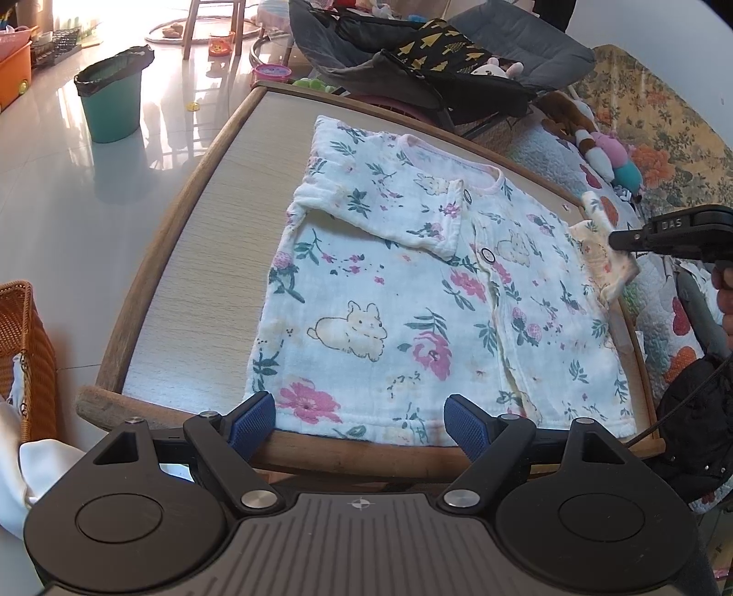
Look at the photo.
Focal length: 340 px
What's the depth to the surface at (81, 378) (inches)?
Around 19.6 in.
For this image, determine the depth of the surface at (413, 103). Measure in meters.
Around 0.658 m.
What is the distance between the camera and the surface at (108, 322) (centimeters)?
Around 57.4 cm.
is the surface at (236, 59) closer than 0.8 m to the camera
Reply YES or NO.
NO.
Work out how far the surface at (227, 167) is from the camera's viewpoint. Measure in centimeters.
Around 24.8 cm.
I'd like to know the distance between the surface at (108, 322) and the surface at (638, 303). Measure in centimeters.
Around 128.5 cm.
